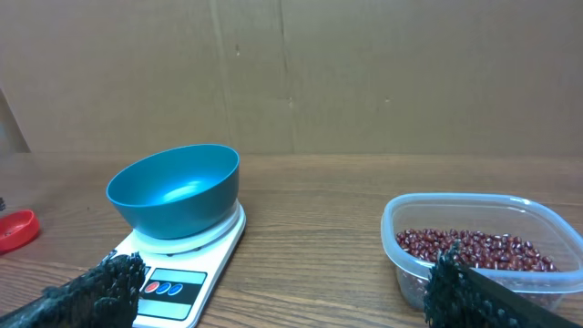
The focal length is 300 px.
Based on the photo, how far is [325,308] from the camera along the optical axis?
292 mm

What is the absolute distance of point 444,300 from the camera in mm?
87

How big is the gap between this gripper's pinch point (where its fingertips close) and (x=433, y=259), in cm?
24.4

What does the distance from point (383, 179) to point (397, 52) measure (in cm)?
22.7

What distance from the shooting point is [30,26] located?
69.2 centimetres

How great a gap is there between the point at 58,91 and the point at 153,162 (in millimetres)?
534

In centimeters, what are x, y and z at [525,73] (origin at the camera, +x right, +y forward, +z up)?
(39.0, 48.3, 14.7)

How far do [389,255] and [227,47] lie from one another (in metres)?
0.51

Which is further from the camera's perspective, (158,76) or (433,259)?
(158,76)

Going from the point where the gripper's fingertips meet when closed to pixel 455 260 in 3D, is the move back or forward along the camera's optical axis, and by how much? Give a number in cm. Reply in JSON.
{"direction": "forward", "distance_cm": 17.9}

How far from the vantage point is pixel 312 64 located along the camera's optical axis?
0.57 m

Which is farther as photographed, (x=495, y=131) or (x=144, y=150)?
(x=144, y=150)

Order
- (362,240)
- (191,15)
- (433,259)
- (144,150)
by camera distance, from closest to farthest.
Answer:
(433,259) → (362,240) → (191,15) → (144,150)

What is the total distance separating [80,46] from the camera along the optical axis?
26.78 inches

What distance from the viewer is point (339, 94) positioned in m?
0.58

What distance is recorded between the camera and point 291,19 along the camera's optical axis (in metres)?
0.54

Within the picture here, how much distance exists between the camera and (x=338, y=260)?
1.147ft

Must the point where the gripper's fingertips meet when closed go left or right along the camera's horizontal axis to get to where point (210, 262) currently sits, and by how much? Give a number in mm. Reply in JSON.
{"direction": "left", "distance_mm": 89}

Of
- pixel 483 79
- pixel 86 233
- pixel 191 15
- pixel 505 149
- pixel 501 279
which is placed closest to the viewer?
pixel 501 279

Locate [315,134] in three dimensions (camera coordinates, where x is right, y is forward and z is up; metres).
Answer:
(0.056, 0.625, 0.060)

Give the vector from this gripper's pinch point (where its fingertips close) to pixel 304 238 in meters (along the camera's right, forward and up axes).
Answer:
(0.021, 0.298, -0.065)

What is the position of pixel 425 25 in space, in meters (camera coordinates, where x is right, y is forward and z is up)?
(0.230, 0.492, 0.229)

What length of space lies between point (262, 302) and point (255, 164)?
0.35 metres

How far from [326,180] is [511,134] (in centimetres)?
34.4

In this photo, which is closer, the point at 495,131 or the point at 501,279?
the point at 501,279

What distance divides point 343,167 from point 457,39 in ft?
0.95

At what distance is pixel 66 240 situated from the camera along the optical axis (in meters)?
0.45
